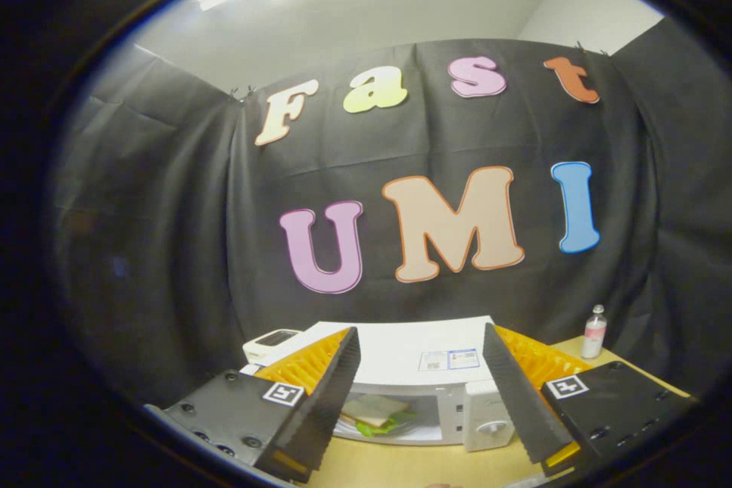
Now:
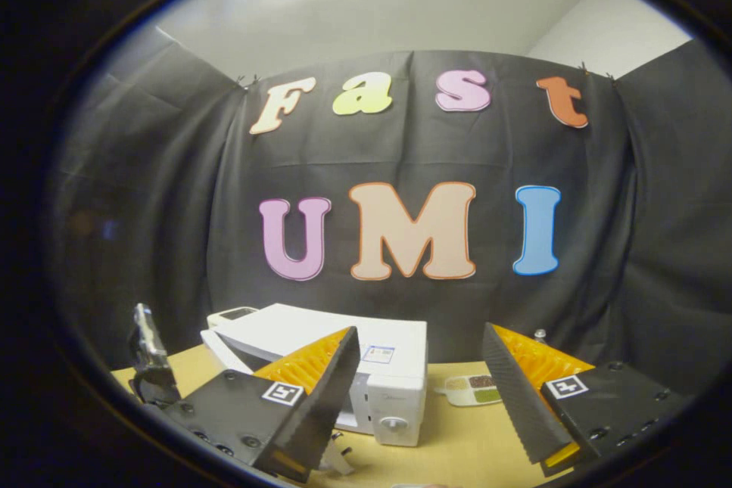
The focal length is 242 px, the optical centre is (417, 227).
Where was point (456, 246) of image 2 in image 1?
[502, 232]
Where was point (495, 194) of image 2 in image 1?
[531, 174]
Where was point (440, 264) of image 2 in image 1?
[488, 253]
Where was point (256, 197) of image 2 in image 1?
[275, 210]
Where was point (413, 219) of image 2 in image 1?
[455, 210]
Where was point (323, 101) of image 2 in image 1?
[332, 102]
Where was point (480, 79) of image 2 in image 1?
[490, 64]
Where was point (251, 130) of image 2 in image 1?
[257, 141]
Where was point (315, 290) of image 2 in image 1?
[356, 301]
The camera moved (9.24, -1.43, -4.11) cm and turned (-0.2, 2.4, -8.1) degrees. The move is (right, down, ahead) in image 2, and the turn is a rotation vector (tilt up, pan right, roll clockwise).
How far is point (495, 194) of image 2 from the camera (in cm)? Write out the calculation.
In image 1: (531, 174)
Lens distortion: too large to triangulate
Depth ≈ 68.1 cm
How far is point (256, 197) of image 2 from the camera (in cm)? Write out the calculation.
In image 1: (275, 210)
Lens distortion: too large to triangulate
Depth ≈ 72.5 cm
